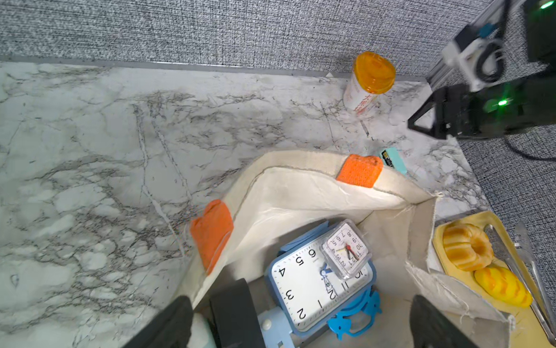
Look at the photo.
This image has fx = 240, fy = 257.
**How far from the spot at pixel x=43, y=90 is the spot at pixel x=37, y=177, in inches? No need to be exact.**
Around 6 inches

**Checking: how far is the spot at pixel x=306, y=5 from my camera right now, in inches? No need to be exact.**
Around 19 inches

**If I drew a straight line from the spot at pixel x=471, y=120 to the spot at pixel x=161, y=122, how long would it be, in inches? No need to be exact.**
Around 19 inches

